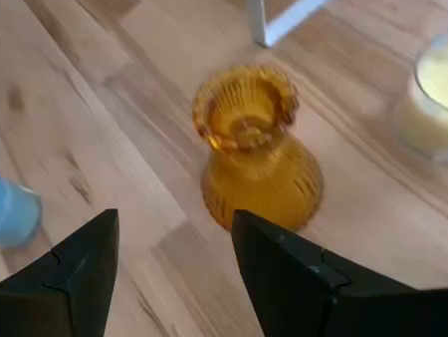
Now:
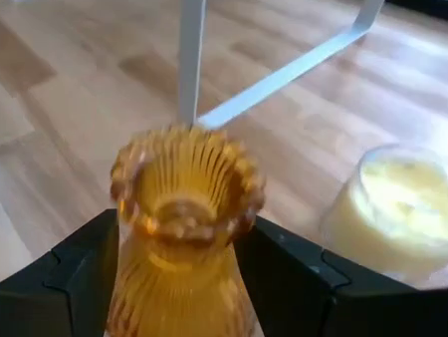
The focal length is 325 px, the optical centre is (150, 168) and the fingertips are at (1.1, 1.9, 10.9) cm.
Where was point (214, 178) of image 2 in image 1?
[261, 97]
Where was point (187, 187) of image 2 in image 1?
[244, 108]
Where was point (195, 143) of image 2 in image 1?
[241, 76]
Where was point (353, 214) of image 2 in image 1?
[413, 106]
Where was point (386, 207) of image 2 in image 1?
[442, 96]
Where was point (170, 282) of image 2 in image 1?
[246, 174]
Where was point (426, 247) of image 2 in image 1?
out of view
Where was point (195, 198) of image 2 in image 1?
[252, 113]
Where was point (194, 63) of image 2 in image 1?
out of view
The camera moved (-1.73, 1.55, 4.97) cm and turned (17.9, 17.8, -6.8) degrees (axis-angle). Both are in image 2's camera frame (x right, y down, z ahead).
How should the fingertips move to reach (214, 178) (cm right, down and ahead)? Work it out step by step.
Match in image 1: (261, 97)
Lens distortion: small
Corrected for the turn = (261, 97) rotated by (-17.9, -17.8, 6.8) degrees = (156, 208)
Shift in x = 156 - 214 = -58 px
Pixels from centre = 156 - 150 = 6 px
Depth = (focal length * move right - pixels from centre * move ahead) / shift = (325 * (-1.73) - 6 * 4.97) / (-58) = (-562.25 - 29.82) / (-58) = -592.07 / (-58) = 10.2 cm
Right of the camera = (x - centre x) * depth / focal length = (214 - 150) * 10.2 / 325 = 2.0 cm
Down from the camera = (y - centre y) * depth / focal length = (178 - 168) * 10.2 / 325 = 0.3 cm
From the fingertips = (right, down, depth) - fingertips = (2.0, 0.3, 10.2) - (1.1, 1.9, 10.9) = (0.9, -1.6, -0.7) cm
Would closing now pinch that exact spot? maybe
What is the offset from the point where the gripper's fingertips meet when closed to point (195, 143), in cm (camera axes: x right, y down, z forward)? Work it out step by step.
Match in image 1: (241, 76)
Lens distortion: small
Corrected for the turn = (241, 76) rotated by (-17.9, -17.8, 6.8) degrees = (140, 187)
Shift in x = 140 - 195 = -55 px
Pixels from centre = 140 - 150 = -10 px
Depth = (focal length * move right - pixels from centre * move ahead) / shift = (325 * (-1.73) - (-10) * 4.97) / (-55) = (-562.25 - (-49.7)) / (-55) = -512.55 / (-55) = 9.3 cm
Right of the camera = (x - centre x) * depth / focal length = (195 - 150) * 9.3 / 325 = 1.3 cm
Down from the camera = (y - centre y) * depth / focal length = (143 - 168) * 9.3 / 325 = -0.7 cm
From the fingertips = (right, down, depth) - fingertips = (1.3, -0.7, 9.3) - (1.1, 1.9, 10.9) = (0.2, -2.6, -1.6) cm
Would closing now pinch that exact spot? no
